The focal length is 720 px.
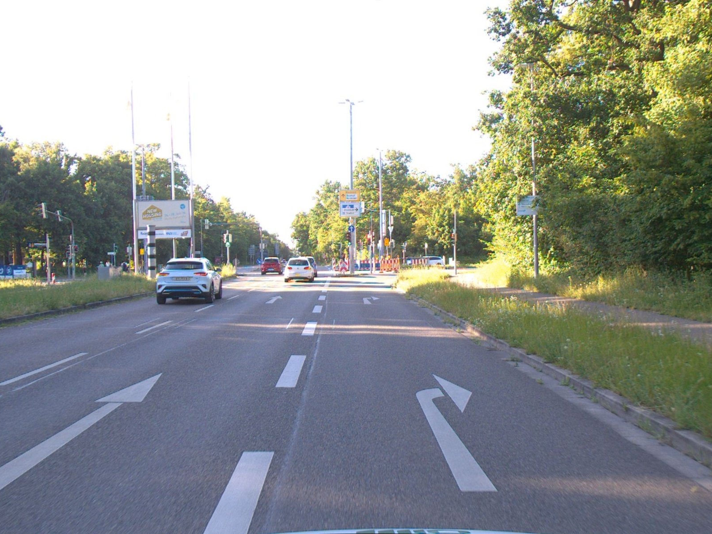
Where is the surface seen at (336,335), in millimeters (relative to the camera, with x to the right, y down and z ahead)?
(-408, 1347, 14853)

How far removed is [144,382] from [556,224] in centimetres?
1817

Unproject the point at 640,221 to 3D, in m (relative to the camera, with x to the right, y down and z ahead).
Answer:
(7.71, -1.16, 19.28)

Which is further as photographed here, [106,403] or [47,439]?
[106,403]

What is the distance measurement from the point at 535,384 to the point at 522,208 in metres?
20.6

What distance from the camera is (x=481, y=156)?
3321cm

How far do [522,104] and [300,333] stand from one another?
1710 centimetres

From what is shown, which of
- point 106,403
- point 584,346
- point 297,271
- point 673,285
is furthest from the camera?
point 297,271

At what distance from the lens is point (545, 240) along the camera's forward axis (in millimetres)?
29899

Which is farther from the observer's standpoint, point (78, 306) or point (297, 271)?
point (297, 271)

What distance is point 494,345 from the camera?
13306 mm

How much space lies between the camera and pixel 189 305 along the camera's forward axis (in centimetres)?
2439

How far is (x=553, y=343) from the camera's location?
409 inches

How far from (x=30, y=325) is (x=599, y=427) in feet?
47.8

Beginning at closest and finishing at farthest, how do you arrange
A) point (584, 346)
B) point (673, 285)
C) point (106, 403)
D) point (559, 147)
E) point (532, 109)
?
point (106, 403) → point (584, 346) → point (673, 285) → point (532, 109) → point (559, 147)

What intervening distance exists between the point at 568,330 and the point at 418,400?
166 inches

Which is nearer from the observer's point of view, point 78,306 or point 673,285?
point 673,285

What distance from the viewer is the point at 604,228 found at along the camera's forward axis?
22955 millimetres

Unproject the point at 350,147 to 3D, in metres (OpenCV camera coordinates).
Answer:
(-0.48, -9.99, 62.81)

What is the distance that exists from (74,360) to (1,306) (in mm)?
7223

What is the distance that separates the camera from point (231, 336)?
48.2 feet

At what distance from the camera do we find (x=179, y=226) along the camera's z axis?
138ft

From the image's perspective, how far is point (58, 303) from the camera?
65.4 feet
